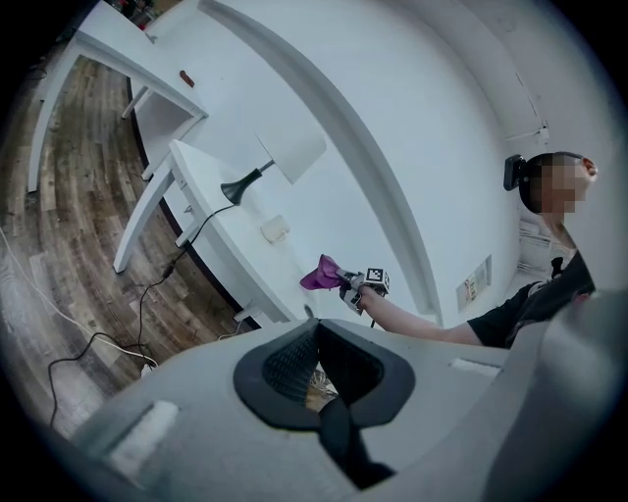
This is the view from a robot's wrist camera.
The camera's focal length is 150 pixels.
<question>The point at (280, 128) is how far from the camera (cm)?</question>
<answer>35.3</answer>
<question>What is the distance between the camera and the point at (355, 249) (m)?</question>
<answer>0.966</answer>
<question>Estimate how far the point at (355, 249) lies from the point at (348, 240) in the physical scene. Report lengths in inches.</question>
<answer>3.1</answer>
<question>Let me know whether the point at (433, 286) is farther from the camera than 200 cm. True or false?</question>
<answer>false</answer>
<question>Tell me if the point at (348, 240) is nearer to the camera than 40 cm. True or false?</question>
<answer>false</answer>
